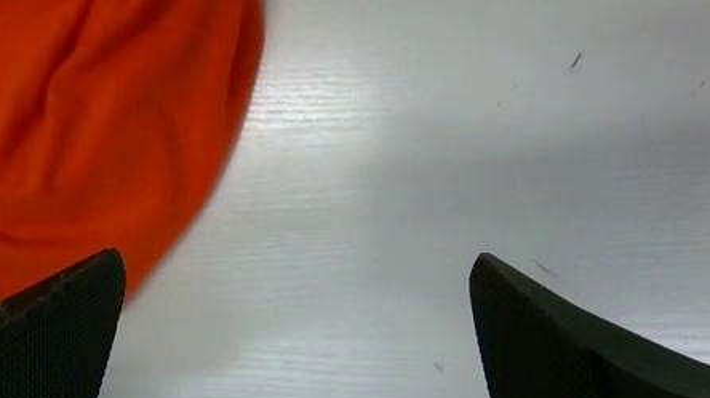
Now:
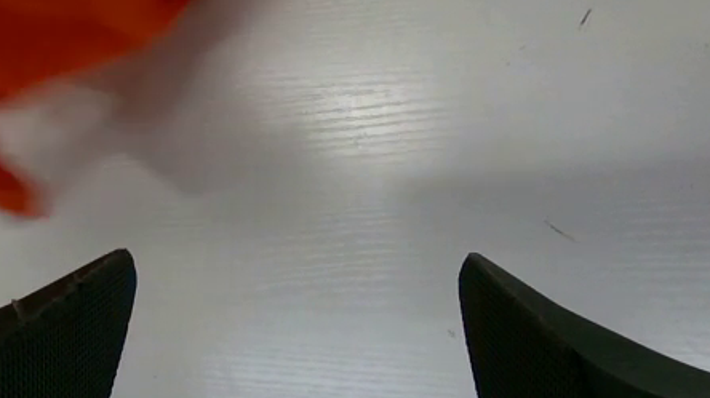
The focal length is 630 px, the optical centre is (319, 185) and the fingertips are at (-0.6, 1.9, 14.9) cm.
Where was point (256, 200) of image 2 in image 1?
[243, 201]
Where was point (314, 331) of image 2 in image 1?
[303, 336]
